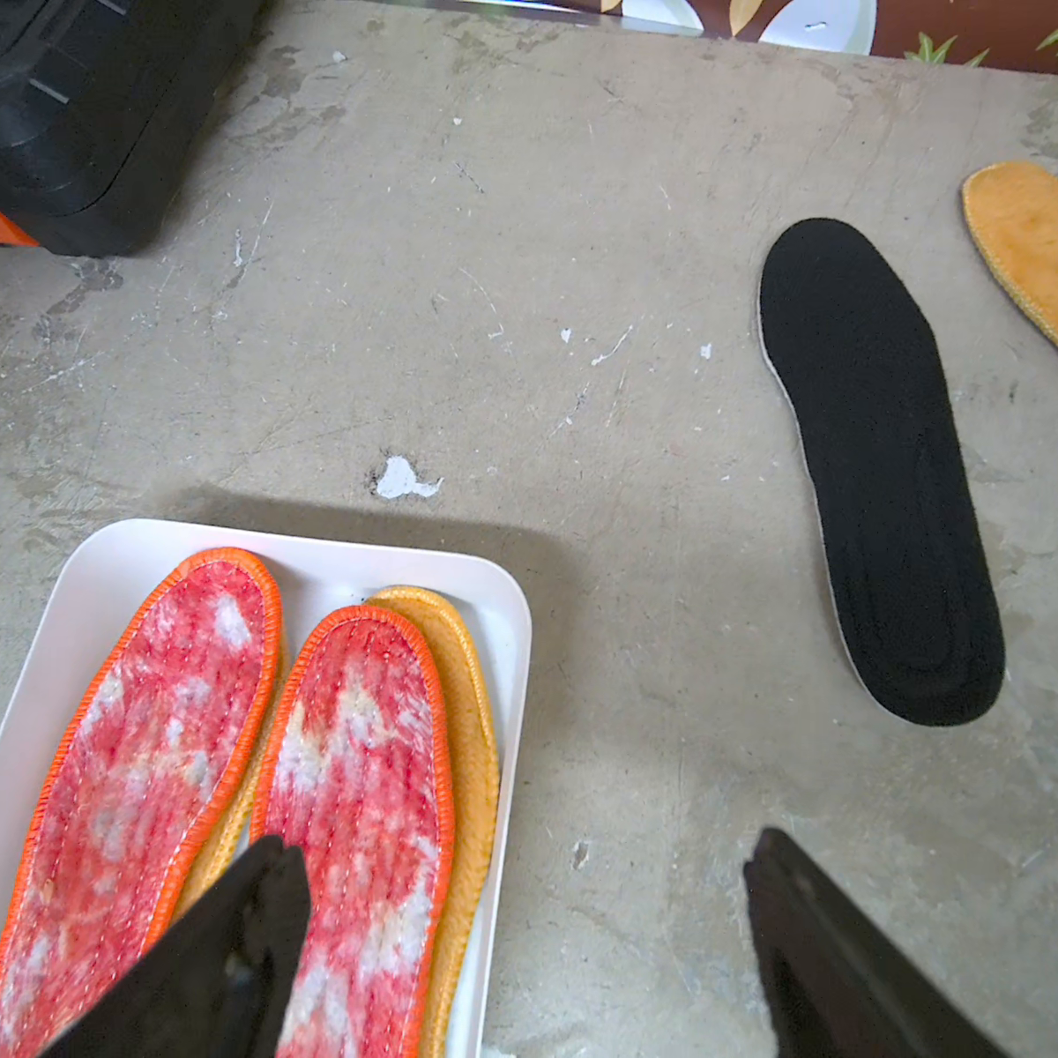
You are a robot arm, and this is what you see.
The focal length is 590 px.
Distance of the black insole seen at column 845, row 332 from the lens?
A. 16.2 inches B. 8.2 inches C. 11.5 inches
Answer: C. 11.5 inches
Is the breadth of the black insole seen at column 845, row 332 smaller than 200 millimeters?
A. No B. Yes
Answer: B. Yes
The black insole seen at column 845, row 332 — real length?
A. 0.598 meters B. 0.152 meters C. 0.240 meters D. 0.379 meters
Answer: C. 0.240 meters
